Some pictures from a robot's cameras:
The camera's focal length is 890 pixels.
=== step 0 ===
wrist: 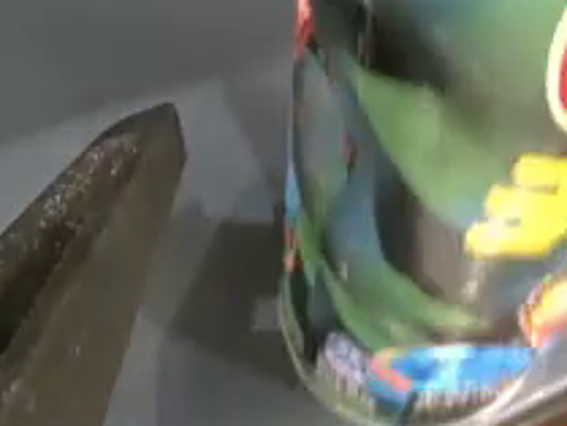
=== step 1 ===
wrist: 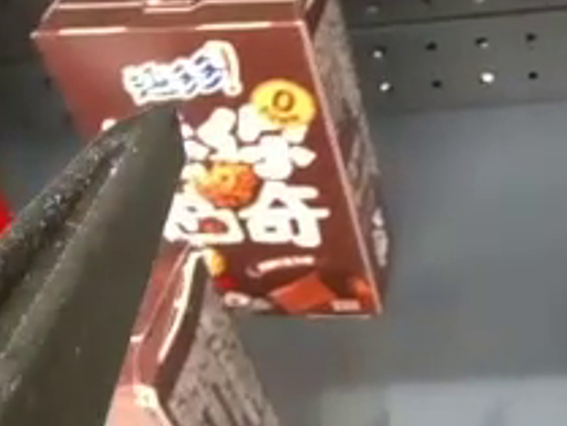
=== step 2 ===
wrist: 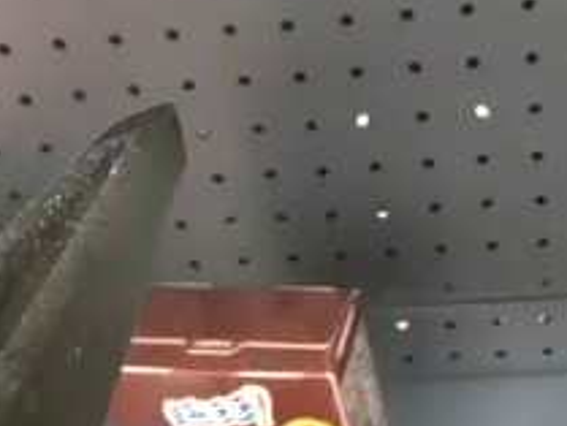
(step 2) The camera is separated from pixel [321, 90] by 39.0 cm.
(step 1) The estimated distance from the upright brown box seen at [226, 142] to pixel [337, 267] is 7.6 cm.
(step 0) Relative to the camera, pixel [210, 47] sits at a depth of 26.3 cm.
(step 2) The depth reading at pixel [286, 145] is 41.0 cm.
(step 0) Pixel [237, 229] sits 23.8 cm from the camera.
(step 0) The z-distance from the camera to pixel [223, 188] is 24.3 cm.
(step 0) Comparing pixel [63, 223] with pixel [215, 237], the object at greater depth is pixel [215, 237].
